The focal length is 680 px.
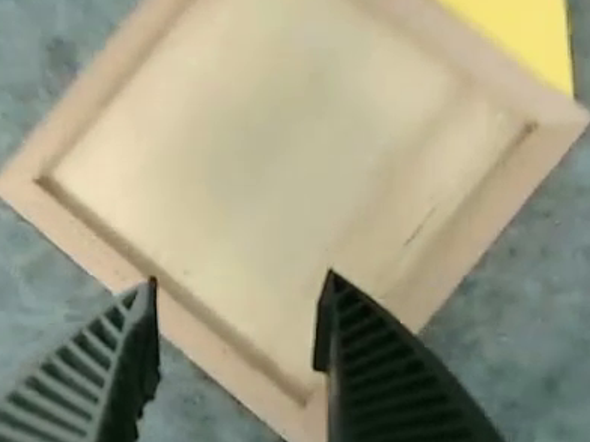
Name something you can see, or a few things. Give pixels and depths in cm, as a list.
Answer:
- pale square wooden tray (277, 143): 19.5 cm

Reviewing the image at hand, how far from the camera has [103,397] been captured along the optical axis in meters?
0.094

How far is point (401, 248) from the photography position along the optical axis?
7.59 inches

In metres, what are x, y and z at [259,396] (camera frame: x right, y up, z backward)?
(-0.010, -0.048, -0.188)

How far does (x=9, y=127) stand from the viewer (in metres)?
0.198

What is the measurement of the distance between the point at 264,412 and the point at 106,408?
10.0 cm

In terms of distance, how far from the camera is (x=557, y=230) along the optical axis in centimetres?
19.3

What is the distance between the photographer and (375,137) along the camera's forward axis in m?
0.195

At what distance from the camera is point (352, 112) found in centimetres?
19.5

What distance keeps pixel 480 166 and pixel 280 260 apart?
0.061 metres

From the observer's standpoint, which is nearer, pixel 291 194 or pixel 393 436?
pixel 393 436

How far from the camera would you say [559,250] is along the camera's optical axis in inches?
7.57

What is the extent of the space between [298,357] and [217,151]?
2.48 inches

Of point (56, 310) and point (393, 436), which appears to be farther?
point (56, 310)

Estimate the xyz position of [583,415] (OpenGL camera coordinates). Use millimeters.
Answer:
(75, -51, -189)

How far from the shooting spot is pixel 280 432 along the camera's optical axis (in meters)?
0.187
